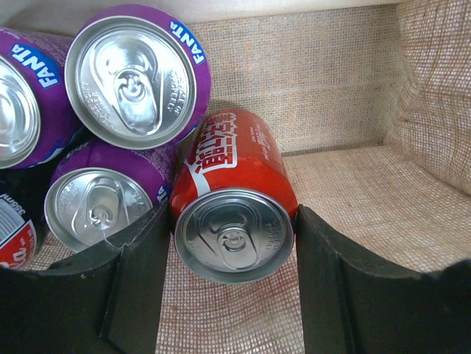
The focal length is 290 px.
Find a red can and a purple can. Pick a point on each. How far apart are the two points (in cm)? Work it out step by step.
Red can: pixel (234, 203), depth ≈ 11.8 cm
Purple can: pixel (40, 122), depth ≈ 12.1 cm
Difference in the image plane ≈ 8.9 cm
Depth difference = 12.1 - 11.8 = 0.3 cm
Distance = sqrt(difference in the image plane^2 + depth difference^2) = sqrt(8.9^2 + 0.3^2) = 8.9 cm
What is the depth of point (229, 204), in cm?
11.8
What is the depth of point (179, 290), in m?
0.164
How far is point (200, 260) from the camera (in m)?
0.131
